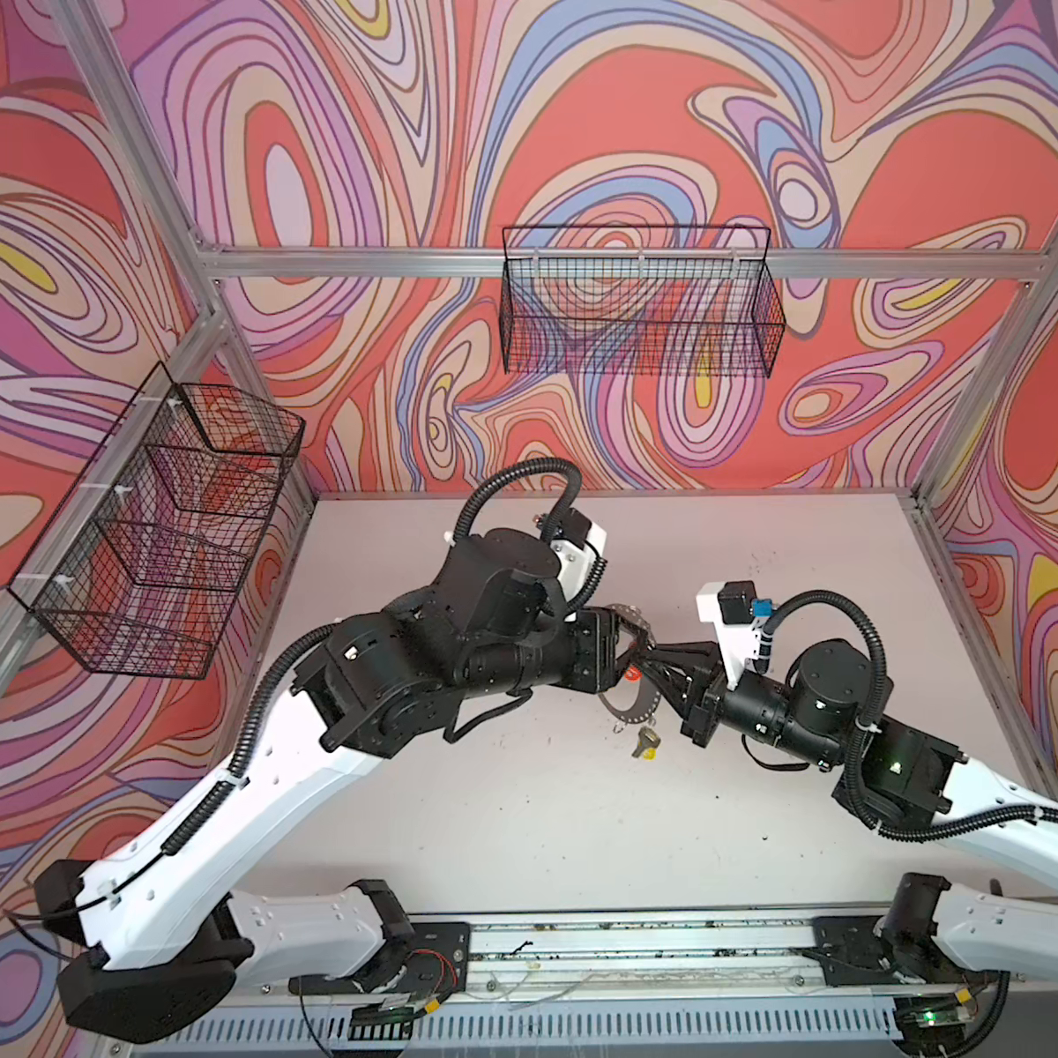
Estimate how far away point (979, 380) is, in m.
1.09
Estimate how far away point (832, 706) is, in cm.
49.7
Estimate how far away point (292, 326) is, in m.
1.01
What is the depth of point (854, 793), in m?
0.51
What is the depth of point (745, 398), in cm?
113.8
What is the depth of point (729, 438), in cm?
119.8
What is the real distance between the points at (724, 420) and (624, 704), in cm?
67.1
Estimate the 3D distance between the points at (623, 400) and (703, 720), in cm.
71.3
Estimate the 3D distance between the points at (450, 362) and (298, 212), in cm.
29.0
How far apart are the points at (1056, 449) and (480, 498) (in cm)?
89.5
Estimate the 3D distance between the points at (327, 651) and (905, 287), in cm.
98.1
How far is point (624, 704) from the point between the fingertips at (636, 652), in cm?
6.3
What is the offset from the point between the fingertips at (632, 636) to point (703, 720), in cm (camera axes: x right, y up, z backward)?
6.0, -7.0, 3.6
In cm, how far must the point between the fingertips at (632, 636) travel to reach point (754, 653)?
11.1
